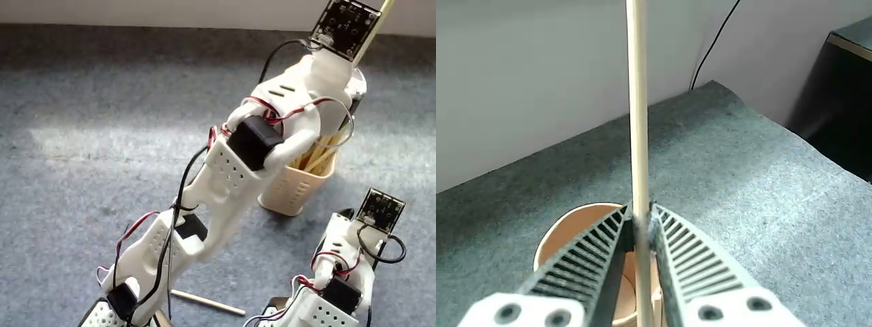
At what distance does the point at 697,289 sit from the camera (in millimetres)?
85

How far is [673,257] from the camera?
0.321ft

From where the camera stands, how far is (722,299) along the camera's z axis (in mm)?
77

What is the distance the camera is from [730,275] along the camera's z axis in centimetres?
8.8

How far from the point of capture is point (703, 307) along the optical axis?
7.6 centimetres

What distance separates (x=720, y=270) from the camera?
0.09m

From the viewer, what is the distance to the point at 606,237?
0.362ft

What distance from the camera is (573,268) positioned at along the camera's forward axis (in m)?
0.09
